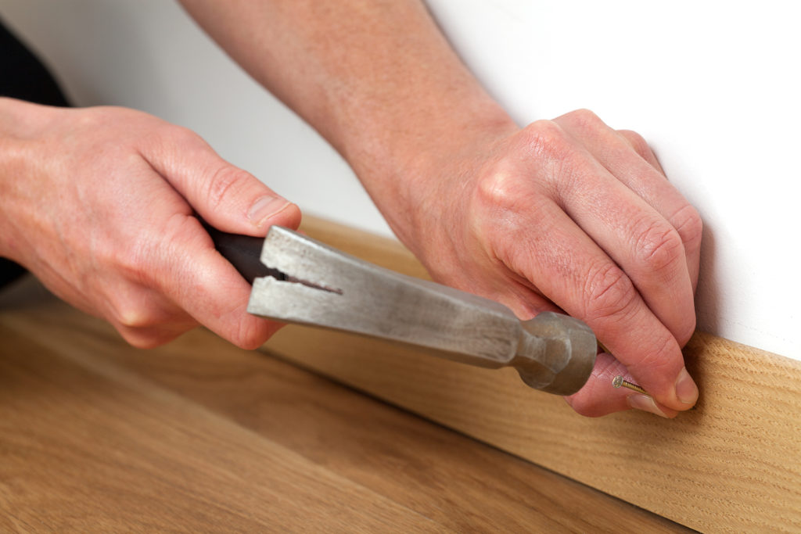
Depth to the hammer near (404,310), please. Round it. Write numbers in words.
Thirty-eight centimetres
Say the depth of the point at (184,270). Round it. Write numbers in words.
Forty-eight centimetres
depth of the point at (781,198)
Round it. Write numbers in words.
Forty-six centimetres
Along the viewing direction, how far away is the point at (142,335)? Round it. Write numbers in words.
Fifty-five centimetres
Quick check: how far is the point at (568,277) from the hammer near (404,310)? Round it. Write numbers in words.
Ten centimetres
